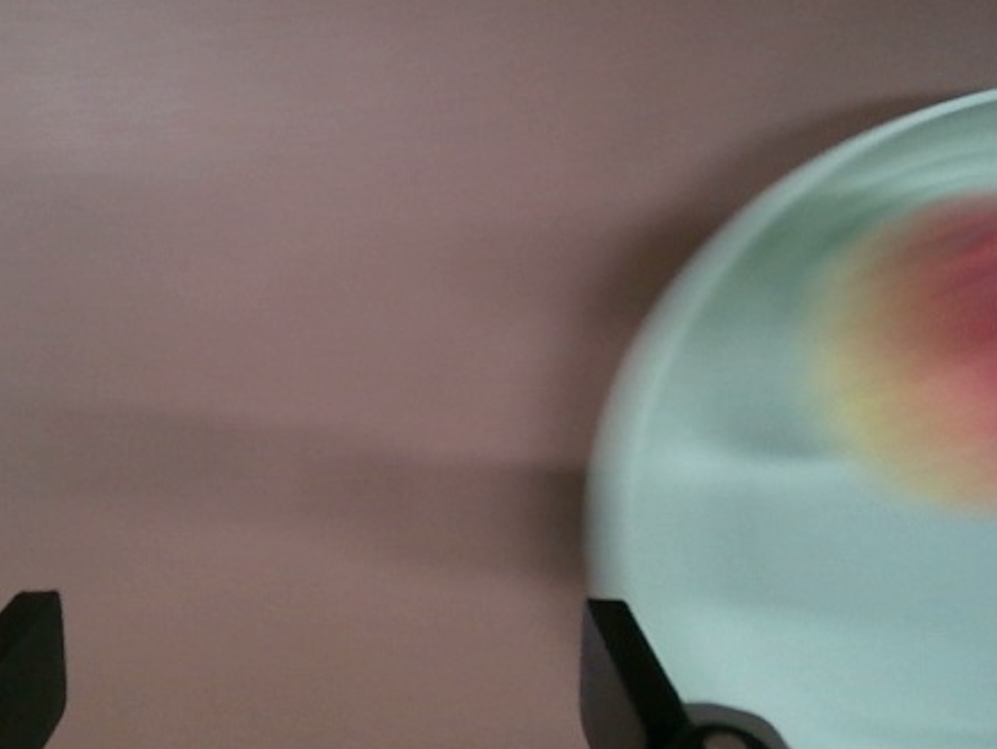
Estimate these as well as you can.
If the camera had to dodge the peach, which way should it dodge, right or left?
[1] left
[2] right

1

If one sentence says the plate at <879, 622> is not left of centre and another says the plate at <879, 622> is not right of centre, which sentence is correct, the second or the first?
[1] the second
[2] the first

2

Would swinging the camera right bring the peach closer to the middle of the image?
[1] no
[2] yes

2

